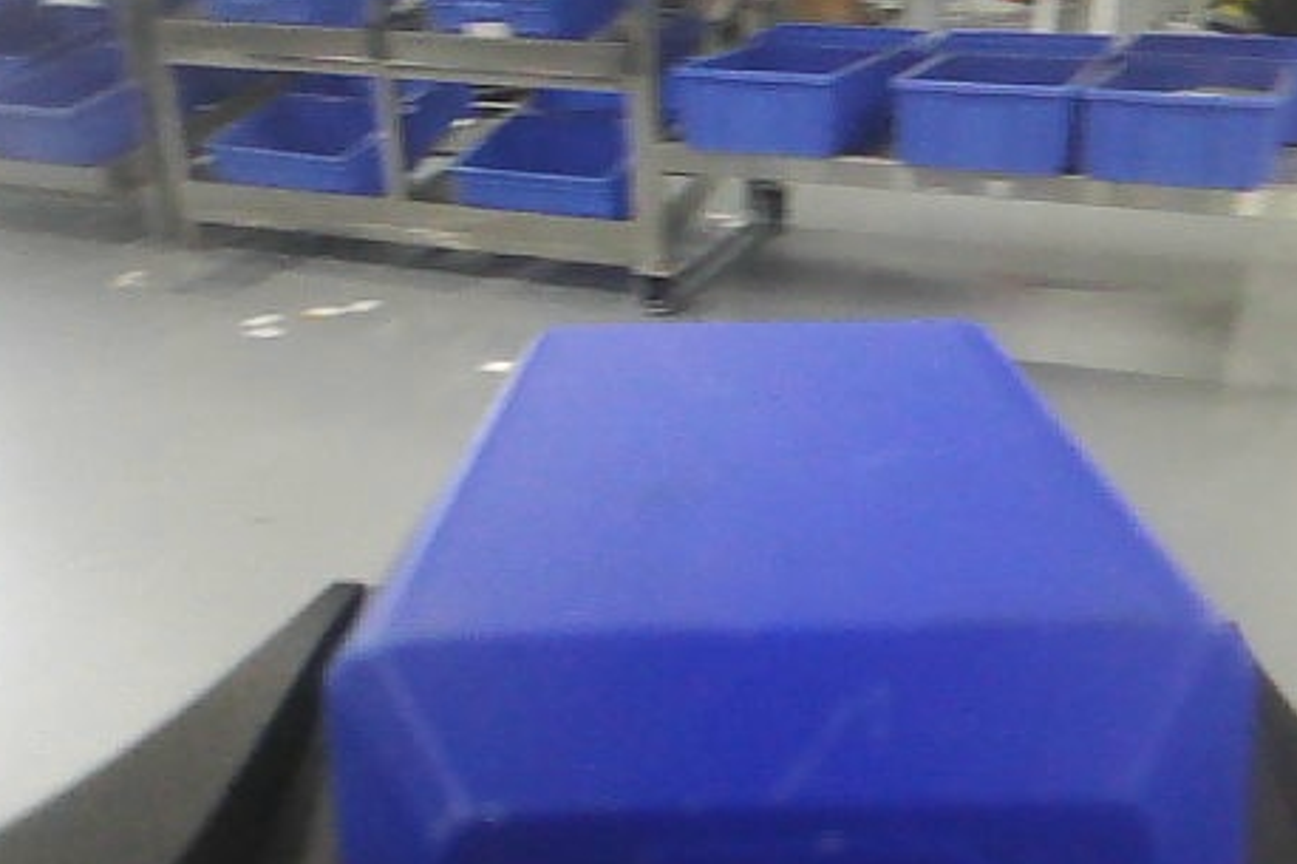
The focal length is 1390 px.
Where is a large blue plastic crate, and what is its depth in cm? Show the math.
Position in the image: (873, 754)
Edges: (332, 730), (1250, 730)
Apparent size = 1250 - 332 = 918 px
True size: about 4.9 cm
Depth = focal length * true size / apparent size = 1390 * 4.9 / 918 = 7.4 cm
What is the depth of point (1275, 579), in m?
2.043
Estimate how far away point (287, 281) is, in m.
3.341
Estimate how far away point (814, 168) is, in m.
2.817
